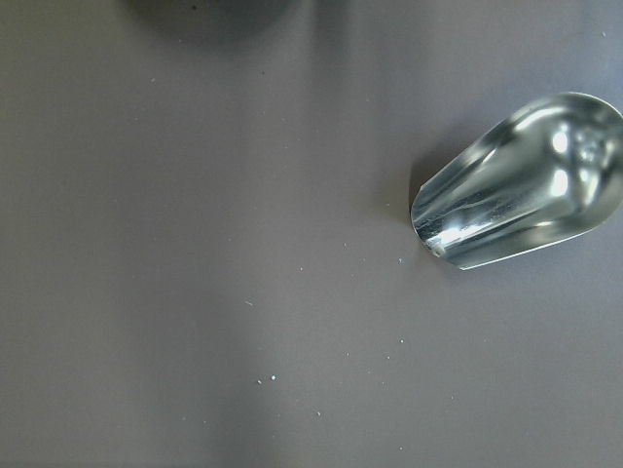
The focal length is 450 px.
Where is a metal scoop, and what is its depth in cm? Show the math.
Pixel: (537, 182)
Edges: (495, 127), (553, 243)
Span in pixels = √((553 − 495)² + (243 − 127)²) = 130 px
True span ≈ 9.0 cm
Distance from the camera = focal length × true span / span in pixels = 450 × 9.0 / 130 = 31.2 cm
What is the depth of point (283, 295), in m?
0.338
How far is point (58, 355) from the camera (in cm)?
33.4
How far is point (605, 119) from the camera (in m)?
0.295
